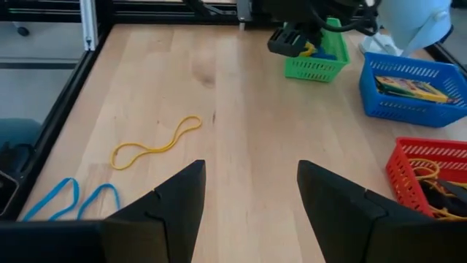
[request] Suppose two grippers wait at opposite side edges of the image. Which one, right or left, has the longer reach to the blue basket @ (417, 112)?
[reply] Left.
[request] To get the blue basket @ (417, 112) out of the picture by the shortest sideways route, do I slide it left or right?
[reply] Right.
